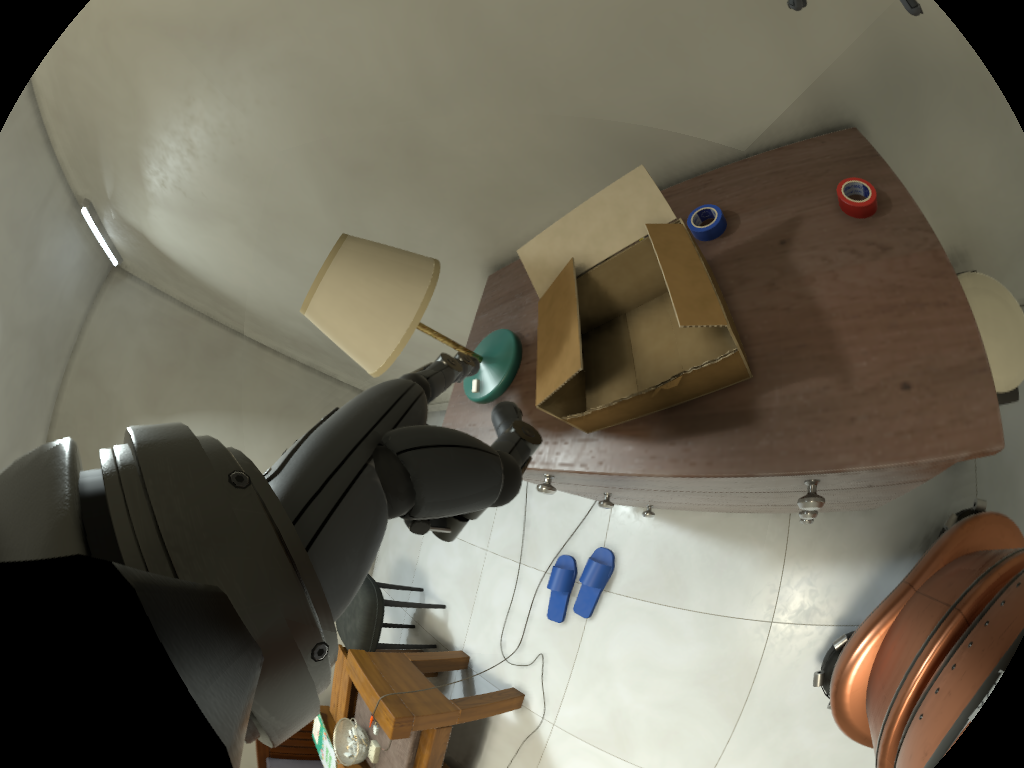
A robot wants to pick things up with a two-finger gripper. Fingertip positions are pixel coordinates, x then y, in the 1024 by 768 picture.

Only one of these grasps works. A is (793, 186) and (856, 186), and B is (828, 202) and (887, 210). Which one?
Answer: B

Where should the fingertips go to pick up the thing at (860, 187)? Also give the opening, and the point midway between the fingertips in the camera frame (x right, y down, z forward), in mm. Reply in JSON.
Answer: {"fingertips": [[830, 200], [884, 203]], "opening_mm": 71, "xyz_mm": [379, -200, 199]}

